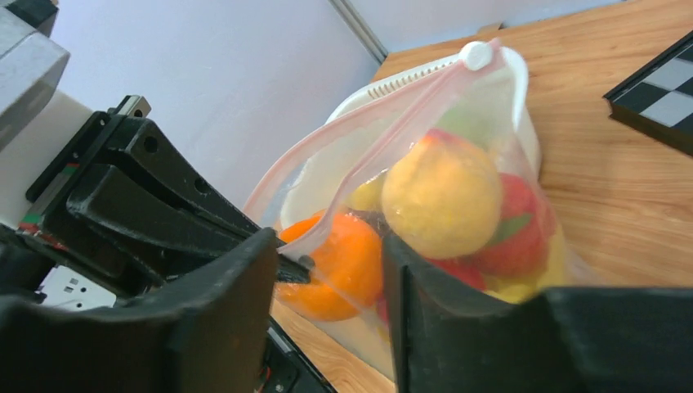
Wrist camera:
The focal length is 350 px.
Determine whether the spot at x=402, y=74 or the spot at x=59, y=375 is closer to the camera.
spot at x=59, y=375

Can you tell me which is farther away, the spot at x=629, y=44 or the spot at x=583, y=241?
spot at x=629, y=44

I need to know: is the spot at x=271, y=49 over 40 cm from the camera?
Yes

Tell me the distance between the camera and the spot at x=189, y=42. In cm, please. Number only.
73.1

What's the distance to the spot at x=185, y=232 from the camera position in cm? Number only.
16.3

